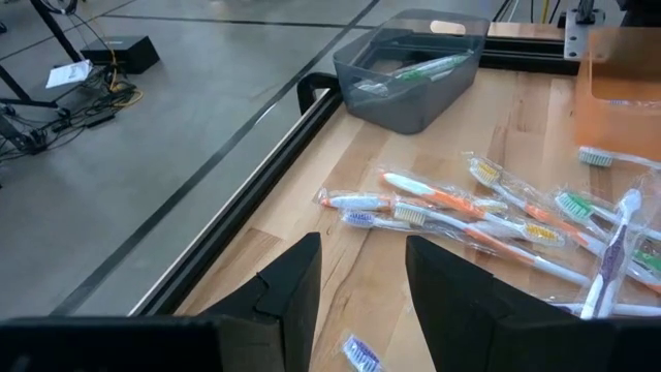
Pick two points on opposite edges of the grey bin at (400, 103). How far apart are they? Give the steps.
Physical size: about 22.8 cm
Edges: (348, 109), (489, 24)
Apparent size = sqrt((489 - 348)^2 + (109 - 24)^2) = 165 px
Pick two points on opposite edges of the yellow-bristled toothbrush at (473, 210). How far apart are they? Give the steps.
Physical size: about 17.7 cm
Edges: (383, 178), (564, 244)
Apparent size = sqrt((564 - 383)^2 + (244 - 178)^2) = 193 px
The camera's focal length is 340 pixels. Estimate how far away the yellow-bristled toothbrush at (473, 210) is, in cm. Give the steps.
Distance from the camera = focal length * physical size / apparent size = 340 * 17.7 / 193 = 31.2 cm
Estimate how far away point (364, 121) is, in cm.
46.4
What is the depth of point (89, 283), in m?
1.406
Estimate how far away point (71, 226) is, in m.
1.670
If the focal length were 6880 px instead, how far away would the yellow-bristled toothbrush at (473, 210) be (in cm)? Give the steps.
Distance from the camera = focal length * physical size / apparent size = 6880 * 17.7 / 193 = 631.0 cm
